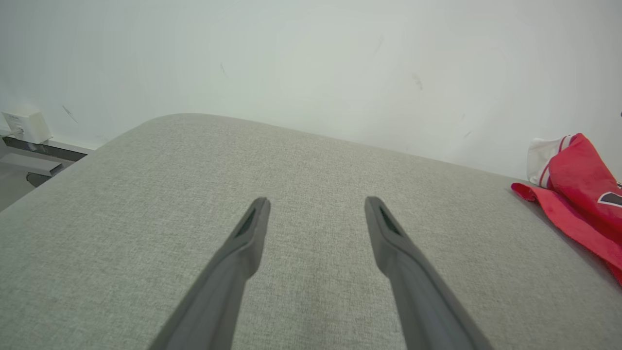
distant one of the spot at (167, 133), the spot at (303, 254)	The spot at (167, 133).
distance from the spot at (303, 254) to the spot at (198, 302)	125 mm.
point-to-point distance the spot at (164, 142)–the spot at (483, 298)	359 mm.
